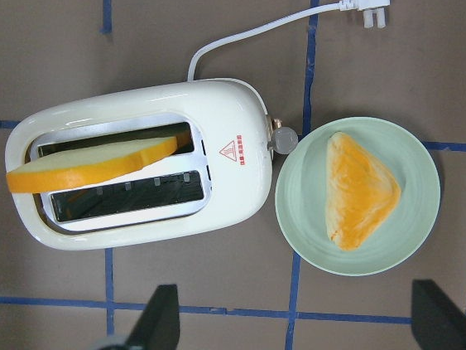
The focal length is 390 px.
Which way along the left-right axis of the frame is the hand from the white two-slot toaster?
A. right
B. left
A. right
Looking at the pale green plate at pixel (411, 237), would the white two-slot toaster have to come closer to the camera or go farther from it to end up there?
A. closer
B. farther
B. farther
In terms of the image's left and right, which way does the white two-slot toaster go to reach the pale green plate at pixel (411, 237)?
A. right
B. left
A. right
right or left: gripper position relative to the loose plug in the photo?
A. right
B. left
B. left
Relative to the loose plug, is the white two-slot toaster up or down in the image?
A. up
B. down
B. down
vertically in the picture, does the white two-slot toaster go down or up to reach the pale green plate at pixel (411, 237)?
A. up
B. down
B. down
